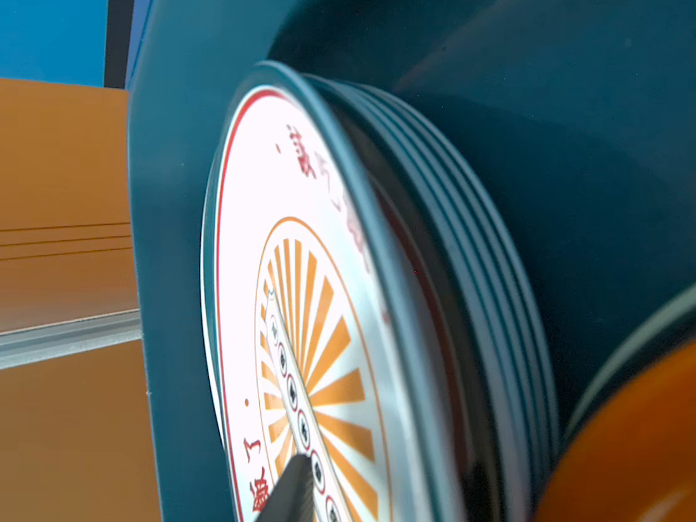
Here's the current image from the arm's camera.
- Is the distance from the camera to pixel (236,432) smaller than the distance from the camera to pixel (303,257)? True or false?
- false
- For this image, is the camera closer to pixel (372,482) or not, when compared with pixel (152,61)? True or false?
- true
- How far is pixel (160,37) from me, looking through this camera? Answer in cm.
- It's roughly 13.9 cm from the lens.
- Compare pixel (479,347) with pixel (47,429): which one is closer to the camera?
- Pixel (479,347), it seems.
- Give an estimate of the distance between pixel (152,61) and pixel (479,347). Answer in cm.
- Approximately 14.6 cm.
- What's the distance between pixel (236,432) and pixel (160,37)? Answer in cm.
- roughly 15.6 cm
- What's the 3D distance pixel (303,257) to pixel (372,482)? Answer in cm.
- Close to 5.8 cm.
